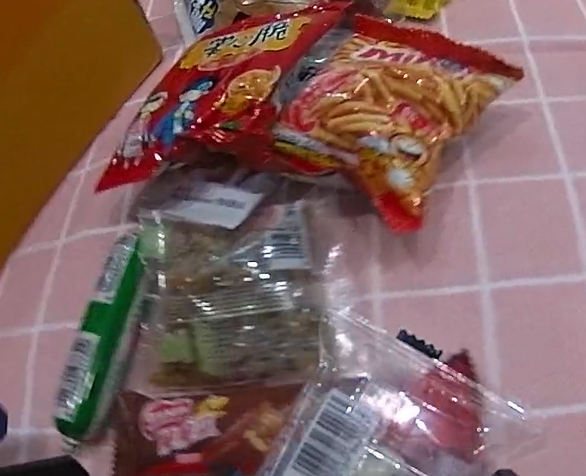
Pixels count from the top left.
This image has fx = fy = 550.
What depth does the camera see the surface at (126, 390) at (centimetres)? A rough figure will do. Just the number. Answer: 20
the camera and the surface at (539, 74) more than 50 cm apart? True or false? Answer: false
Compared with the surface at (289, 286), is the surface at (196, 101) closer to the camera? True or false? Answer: false
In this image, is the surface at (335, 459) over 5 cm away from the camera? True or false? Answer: true
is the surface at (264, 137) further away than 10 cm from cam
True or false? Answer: true
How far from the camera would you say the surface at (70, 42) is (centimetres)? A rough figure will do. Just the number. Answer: 27
